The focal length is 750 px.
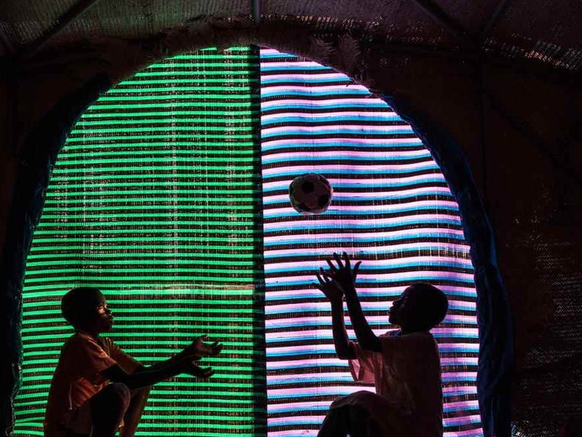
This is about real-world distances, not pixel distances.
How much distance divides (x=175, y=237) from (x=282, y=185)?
70cm

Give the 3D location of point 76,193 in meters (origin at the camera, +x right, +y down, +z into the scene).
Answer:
(-1.30, -0.16, 4.43)

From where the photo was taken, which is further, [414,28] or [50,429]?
[414,28]

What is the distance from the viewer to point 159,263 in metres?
4.34

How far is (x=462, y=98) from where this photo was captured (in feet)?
14.9

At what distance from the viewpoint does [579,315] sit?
424cm

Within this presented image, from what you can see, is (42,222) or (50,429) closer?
(50,429)

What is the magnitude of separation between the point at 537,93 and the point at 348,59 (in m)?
1.11

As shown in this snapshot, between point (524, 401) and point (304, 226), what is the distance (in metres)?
1.52

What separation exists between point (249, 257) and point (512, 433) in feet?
5.64

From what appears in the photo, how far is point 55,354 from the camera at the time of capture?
4.26 metres

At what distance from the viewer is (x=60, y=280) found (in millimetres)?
4319

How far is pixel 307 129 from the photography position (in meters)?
4.45

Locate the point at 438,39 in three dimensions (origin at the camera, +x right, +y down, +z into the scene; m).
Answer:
(0.87, -1.06, 4.59)

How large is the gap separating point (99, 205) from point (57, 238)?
0.32 m

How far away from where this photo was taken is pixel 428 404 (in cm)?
366

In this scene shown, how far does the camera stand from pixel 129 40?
4482 millimetres

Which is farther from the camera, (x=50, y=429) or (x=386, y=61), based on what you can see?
(x=386, y=61)

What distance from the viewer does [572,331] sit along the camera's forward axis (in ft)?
13.9

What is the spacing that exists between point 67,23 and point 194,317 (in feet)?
6.05

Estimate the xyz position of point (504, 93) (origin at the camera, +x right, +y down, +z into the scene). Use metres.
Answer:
(1.24, -0.72, 4.53)
